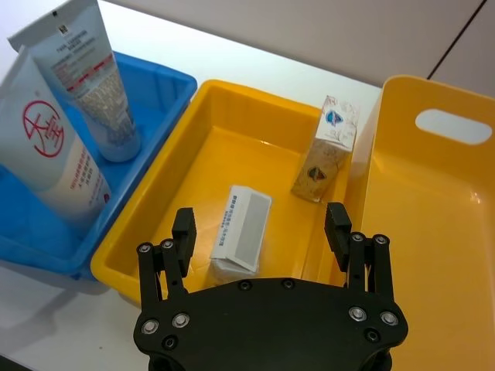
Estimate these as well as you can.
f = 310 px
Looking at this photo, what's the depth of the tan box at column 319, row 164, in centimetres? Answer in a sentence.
From the viewpoint of this photo, the tan box at column 319, row 164 is 29.0 centimetres away.
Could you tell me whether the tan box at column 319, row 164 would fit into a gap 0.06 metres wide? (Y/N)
Y
